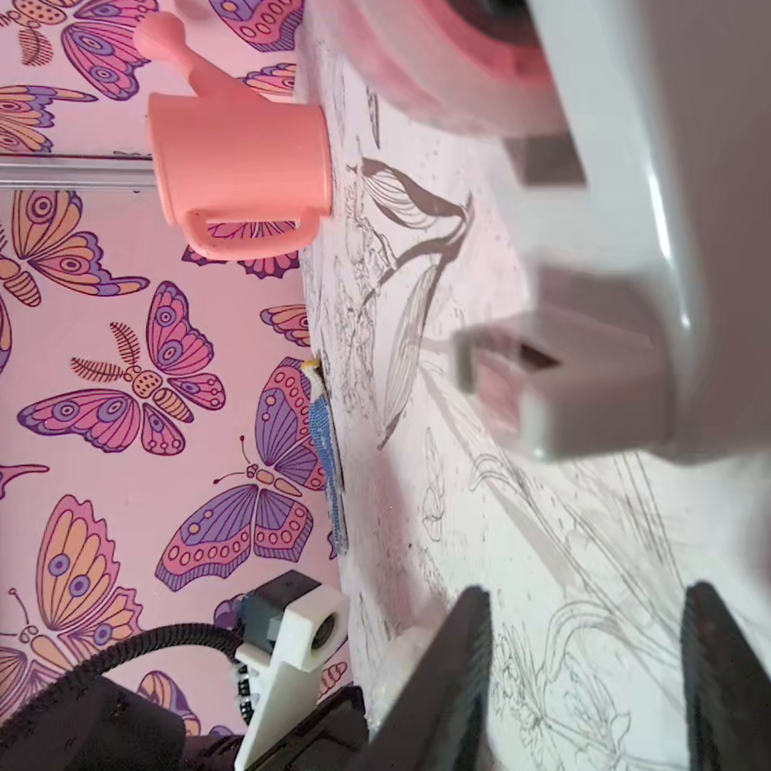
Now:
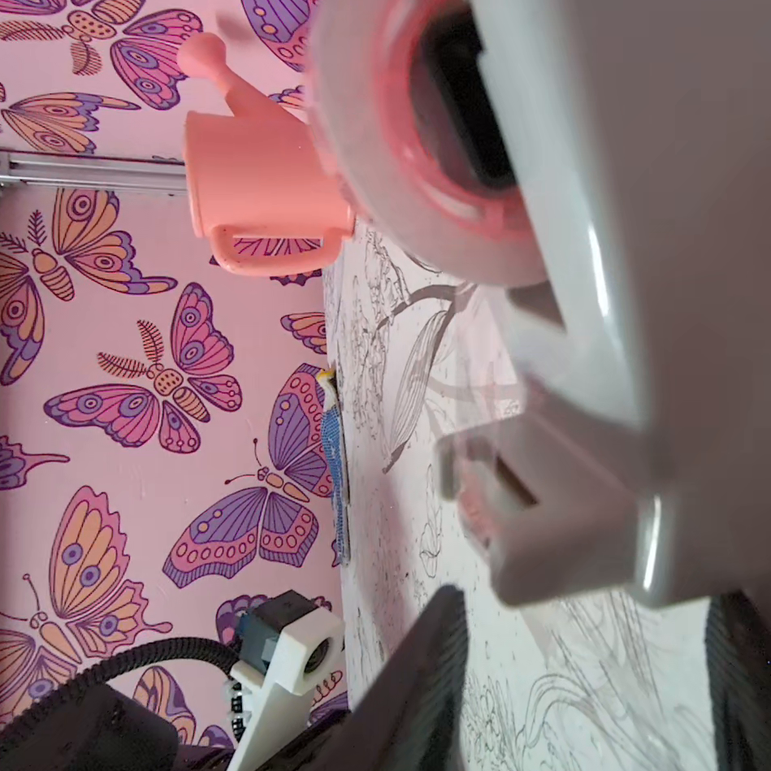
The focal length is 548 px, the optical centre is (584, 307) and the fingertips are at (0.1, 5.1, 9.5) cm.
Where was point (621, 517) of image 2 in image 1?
[653, 369]
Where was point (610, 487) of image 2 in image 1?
[640, 347]
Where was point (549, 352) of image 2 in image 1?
[566, 227]
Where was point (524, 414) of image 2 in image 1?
[540, 309]
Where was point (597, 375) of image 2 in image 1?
[622, 226]
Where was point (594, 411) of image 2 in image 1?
[617, 271]
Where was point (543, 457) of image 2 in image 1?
[565, 335]
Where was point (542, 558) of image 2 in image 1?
[570, 411]
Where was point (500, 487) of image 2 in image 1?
[523, 366]
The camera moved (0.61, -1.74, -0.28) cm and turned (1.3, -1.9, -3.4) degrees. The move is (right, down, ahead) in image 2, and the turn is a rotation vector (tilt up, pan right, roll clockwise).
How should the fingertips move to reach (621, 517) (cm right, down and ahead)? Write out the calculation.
In image 1: (653, 369)
Lens distortion: small
With the camera's turn undone = (653, 369) rotated by (-1.3, 1.9, 3.4) degrees = (668, 386)
Disparity in y = 386 − 517 = -131 px
Pixels from centre = 386 − 307 = 79 px
Depth = (focal length × move down − pixels from centre × move ahead) / disparity = (548 × (-1.74) − 79 × (-0.28)) / (-131) = (-953.52 − (-22.12)) / (-131) = -931.4 / (-131) = 7.1 cm
Right of the camera ≈ 0.5 cm
Down from the camera ≈ 2.5 cm
Offset = (right, down, depth) − fingertips = (0.5, 2.5, 7.1) − (0.1, 5.1, 9.5) = (0.4, -2.6, -2.4) cm
If I closed now, would that point be between the fingertips? no
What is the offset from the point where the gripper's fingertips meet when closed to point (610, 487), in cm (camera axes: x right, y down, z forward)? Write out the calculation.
In image 1: (640, 347)
Lens distortion: small
With the camera's turn undone = (640, 347) rotated by (-1.3, 1.9, 3.4) degrees = (656, 364)
Disparity in y = 364 − 487 = -123 px
Pixels from centre = 364 − 307 = 57 px
Depth = (focal length × move down − pixels from centre × move ahead) / disparity = (548 × (-1.74) − 57 × (-0.28)) / (-123) = (-953.52 − (-15.96)) / (-123) = -937.56 / (-123) = 7.6 cm
Right of the camera ≈ 0.4 cm
Down from the camera ≈ 2.3 cm
Offset = (right, down, depth) − fingertips = (0.4, 2.3, 7.6) − (0.1, 5.1, 9.5) = (0.3, -2.8, -1.9) cm
If I closed now, would that point be between the fingertips? no
